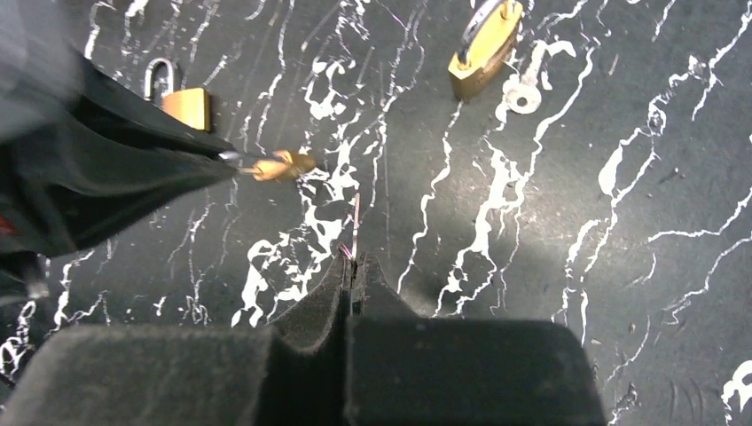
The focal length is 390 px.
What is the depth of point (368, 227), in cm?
25.1
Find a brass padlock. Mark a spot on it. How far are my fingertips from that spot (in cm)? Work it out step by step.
Where the fingertips would meet: at (356, 262), depth ≈ 14.9 cm
Brass padlock: at (489, 35), depth ≈ 19.7 cm
Ahead = object depth - fingertip depth = 19.7 - 14.9 = 4.8 cm
Right of the fingertips ≈ 6.6 cm
Down from the fingertips ≈ -11.1 cm
Total distance = √(ahead² + right² + down²) = √(4.8² + 6.6² + (-11.1)²) = 13.8 cm
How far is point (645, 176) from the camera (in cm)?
21.0
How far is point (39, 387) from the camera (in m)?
0.030
